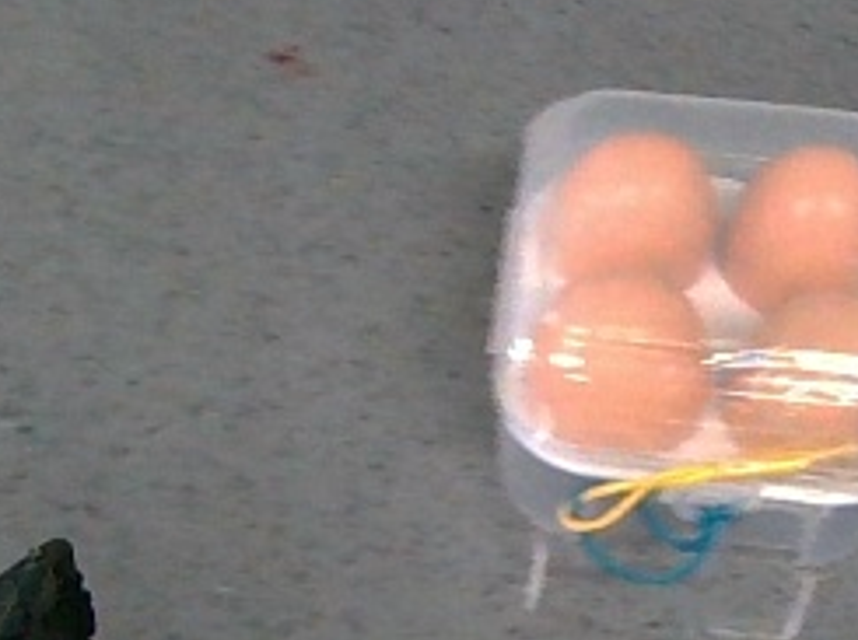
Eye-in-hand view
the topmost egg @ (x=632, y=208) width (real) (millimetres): 38
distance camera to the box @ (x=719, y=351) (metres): 0.305
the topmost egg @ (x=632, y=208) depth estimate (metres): 0.323
